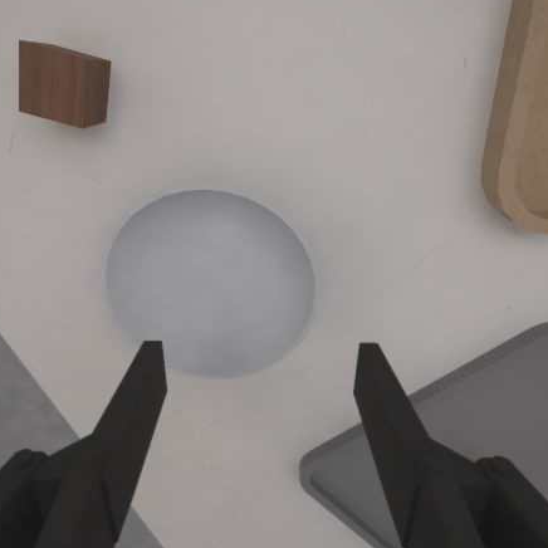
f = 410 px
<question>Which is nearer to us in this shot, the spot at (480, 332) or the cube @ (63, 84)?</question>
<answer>cube @ (63, 84)</answer>
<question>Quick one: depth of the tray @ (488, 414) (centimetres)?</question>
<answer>29.6</answer>
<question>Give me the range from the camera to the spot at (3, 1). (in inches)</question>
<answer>7.4</answer>
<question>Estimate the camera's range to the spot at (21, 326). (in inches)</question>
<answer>10.6</answer>
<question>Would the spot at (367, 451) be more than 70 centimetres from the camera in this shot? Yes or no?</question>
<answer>no</answer>
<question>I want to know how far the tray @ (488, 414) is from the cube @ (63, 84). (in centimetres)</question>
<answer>32.9</answer>
